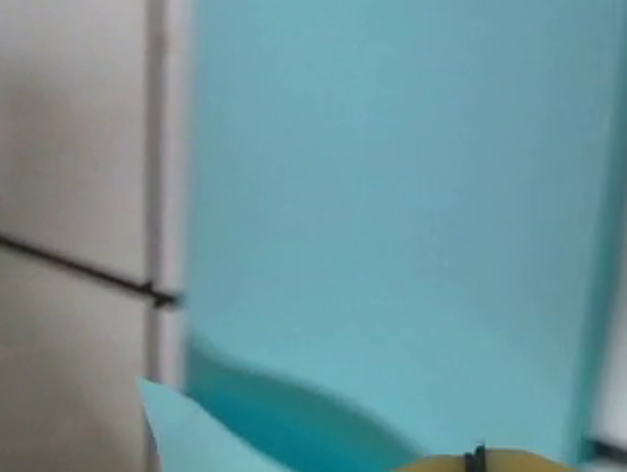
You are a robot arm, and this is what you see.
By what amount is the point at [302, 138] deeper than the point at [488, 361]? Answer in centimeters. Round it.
3 centimeters
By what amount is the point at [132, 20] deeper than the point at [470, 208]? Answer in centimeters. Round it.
7 centimeters
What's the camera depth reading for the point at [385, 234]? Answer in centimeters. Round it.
15 centimeters
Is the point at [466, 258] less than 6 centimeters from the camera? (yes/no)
No
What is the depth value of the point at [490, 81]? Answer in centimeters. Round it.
13 centimeters
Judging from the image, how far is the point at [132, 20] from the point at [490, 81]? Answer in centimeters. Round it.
10 centimeters
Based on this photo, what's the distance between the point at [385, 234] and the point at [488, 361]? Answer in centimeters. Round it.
3 centimeters
